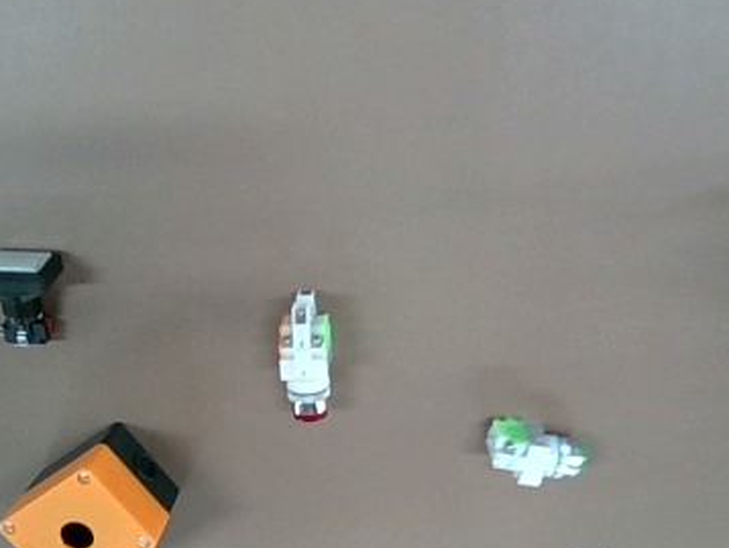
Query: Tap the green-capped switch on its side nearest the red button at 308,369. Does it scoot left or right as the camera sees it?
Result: Right.
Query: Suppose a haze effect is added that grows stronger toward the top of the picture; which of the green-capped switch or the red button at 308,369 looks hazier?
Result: The red button.
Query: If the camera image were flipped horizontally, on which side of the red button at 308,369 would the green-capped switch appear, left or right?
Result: Left.
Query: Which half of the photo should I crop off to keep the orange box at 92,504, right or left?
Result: Right.
